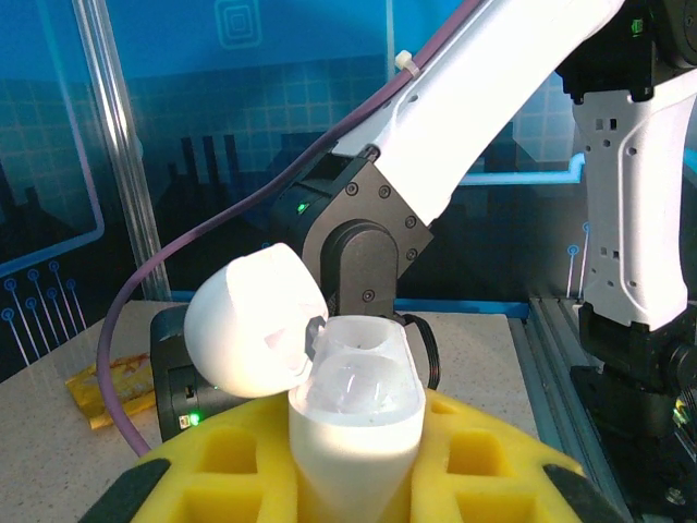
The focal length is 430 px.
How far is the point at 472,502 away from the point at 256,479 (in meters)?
0.031

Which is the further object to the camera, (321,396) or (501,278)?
(501,278)

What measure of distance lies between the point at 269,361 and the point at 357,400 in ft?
0.057

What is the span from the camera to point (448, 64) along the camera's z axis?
0.705ft

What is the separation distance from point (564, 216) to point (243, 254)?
572 mm

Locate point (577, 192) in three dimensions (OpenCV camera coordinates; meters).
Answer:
(0.356, -0.106, 0.653)

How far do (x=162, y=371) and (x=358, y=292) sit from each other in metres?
0.097

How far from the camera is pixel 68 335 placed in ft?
2.280

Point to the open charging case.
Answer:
[354, 413]

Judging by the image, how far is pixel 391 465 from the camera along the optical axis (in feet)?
0.206

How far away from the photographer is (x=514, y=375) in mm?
525

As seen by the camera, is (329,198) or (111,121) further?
(111,121)

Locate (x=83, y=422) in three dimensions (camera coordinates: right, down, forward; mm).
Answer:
(-315, 192, 498)

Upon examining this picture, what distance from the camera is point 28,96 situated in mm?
627

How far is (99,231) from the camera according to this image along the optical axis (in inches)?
29.78

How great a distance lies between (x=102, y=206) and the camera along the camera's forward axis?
0.763 m

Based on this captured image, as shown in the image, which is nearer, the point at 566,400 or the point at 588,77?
the point at 588,77

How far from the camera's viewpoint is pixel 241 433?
0.074m
